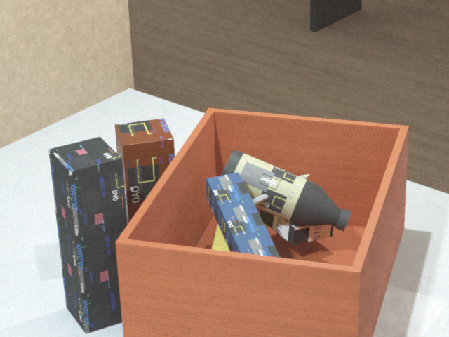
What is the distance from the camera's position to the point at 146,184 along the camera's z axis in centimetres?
167.9

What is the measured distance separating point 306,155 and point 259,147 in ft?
0.240

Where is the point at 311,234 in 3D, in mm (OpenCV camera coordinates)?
(123, 93, 1695)

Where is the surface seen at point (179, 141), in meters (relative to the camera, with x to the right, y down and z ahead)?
(-0.078, -0.047, 2.076)

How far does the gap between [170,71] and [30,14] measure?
2.431 m

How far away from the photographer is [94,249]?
1524 millimetres

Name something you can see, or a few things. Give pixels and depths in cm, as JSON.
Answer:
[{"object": "box", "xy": [89, 229], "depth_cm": 150.8}]

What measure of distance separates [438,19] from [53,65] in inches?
119.09

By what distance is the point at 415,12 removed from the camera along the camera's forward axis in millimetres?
4943

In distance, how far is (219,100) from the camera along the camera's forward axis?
422.4 centimetres

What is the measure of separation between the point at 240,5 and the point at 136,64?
74.6cm

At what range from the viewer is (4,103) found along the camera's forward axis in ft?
6.729

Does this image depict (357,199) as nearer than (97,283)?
No

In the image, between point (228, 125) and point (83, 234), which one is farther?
point (228, 125)

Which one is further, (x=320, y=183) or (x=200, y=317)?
(x=320, y=183)

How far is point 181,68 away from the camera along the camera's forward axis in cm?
449.2

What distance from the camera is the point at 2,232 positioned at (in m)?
1.815

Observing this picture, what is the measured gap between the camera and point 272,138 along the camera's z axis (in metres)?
1.769
